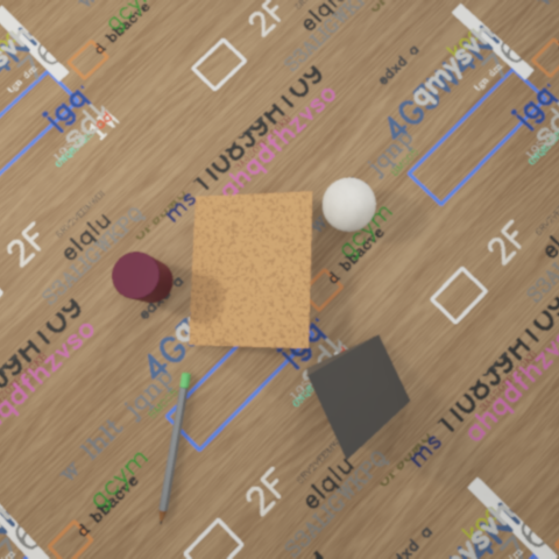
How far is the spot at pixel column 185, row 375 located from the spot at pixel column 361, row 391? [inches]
around 5.7 inches
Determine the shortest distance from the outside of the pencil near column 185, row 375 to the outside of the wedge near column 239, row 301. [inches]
around 0.9 inches
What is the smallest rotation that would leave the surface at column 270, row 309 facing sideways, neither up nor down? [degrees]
around 75 deg
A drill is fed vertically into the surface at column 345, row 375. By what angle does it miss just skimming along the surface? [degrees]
around 35 deg
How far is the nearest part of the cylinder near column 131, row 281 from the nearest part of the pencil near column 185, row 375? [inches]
around 2.4 inches
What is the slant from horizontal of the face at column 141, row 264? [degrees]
around 0 deg
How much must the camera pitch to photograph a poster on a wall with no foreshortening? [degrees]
around 84 deg
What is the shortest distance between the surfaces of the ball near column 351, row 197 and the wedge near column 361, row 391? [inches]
around 3.4 inches
